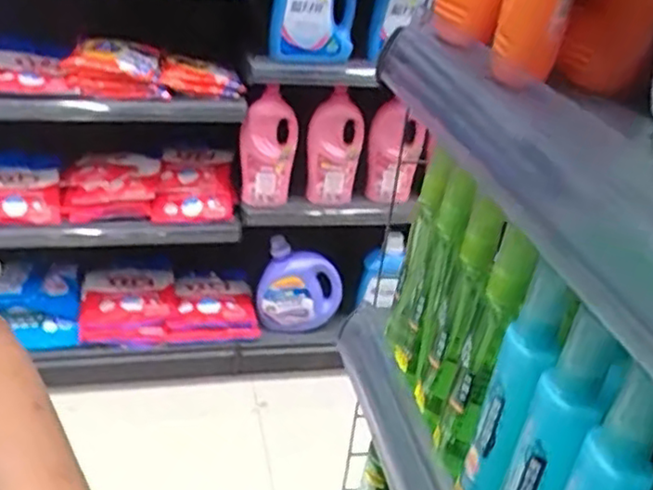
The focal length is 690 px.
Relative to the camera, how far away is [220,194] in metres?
1.718

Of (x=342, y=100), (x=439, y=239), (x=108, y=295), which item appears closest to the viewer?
(x=439, y=239)

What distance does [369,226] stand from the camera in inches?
71.99

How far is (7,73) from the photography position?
1.449 metres

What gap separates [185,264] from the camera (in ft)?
6.634

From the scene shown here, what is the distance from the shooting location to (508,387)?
37.1 centimetres

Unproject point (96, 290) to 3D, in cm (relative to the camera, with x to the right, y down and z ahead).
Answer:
(-61.4, 12.0, 182.4)

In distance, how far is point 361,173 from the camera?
5.701 ft

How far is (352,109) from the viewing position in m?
1.617

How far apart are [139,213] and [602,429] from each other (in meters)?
1.475

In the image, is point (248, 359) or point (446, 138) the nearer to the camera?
point (446, 138)

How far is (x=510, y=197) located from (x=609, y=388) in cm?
9.3

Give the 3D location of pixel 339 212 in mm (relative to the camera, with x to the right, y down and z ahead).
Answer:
(33, -88, 1854)

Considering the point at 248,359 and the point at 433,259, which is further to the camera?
the point at 248,359

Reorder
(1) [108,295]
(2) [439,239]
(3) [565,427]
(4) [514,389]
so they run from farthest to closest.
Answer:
(1) [108,295] → (2) [439,239] → (4) [514,389] → (3) [565,427]

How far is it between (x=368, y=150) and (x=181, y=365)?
80.1 cm

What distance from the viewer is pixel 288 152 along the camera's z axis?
1634 millimetres

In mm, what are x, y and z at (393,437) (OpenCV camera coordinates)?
(48, 139, 502)

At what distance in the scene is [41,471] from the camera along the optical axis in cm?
33.4

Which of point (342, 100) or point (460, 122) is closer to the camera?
point (460, 122)

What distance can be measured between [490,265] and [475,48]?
122mm

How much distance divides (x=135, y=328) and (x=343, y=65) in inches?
33.94

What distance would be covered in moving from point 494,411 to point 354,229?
1.486 meters
